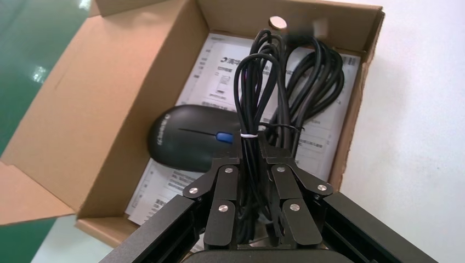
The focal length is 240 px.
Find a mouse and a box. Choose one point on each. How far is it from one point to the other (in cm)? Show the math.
Mouse: at (192, 137), depth ≈ 22.3 cm
Box: at (109, 109), depth ≈ 23.8 cm
Offset across the image ≈ 9.0 cm
Depth offset = 23.8 − 22.3 = 1.5 cm
Total distance = √(offset across the image² + depth offset²) = √(9.0² + 1.5²) = 9.1 cm
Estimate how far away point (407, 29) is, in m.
0.252
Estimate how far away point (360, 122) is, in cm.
22.9
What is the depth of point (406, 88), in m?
0.230
